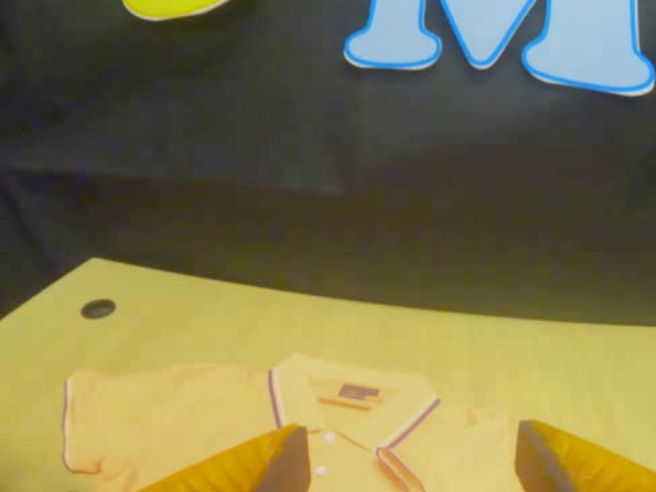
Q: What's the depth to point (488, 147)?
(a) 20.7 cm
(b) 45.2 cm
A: b
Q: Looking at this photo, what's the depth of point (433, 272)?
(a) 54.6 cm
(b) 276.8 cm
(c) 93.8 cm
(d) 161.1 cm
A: a
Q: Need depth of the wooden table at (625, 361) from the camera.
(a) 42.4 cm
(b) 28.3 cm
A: a
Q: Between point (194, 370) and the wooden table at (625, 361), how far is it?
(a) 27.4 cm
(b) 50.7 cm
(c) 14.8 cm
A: b
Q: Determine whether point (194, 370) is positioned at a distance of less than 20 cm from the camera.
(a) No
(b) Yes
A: a
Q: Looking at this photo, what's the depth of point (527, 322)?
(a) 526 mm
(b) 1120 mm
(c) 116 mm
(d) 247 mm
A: a
